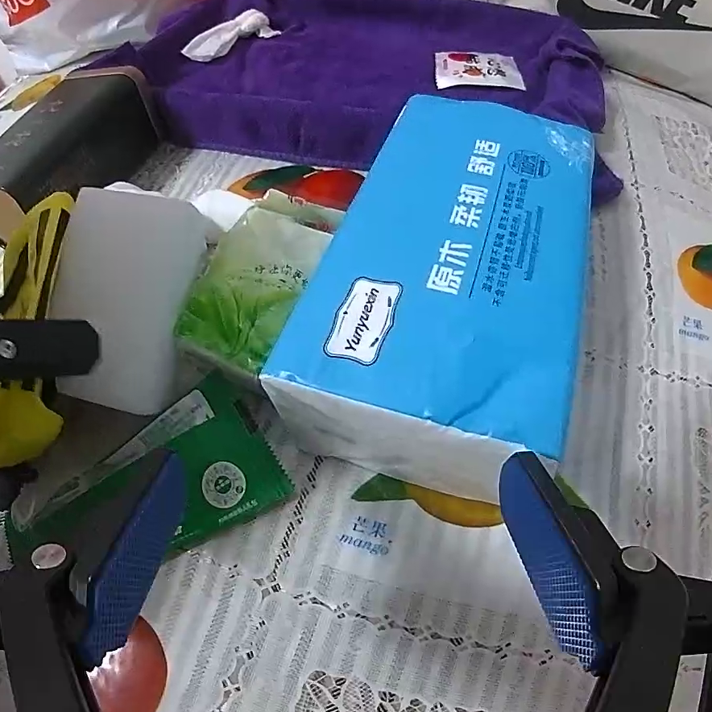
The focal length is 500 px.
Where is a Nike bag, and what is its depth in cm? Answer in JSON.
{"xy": [689, 2], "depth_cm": 24.7}
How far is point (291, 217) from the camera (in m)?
0.211
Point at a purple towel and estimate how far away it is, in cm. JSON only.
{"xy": [322, 85], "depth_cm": 32.2}
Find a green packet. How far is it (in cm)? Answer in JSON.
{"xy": [237, 478], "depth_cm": 16.6}
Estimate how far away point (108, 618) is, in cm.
6.5
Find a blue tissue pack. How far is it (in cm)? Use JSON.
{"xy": [424, 358], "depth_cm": 13.2}
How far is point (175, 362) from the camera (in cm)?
18.2
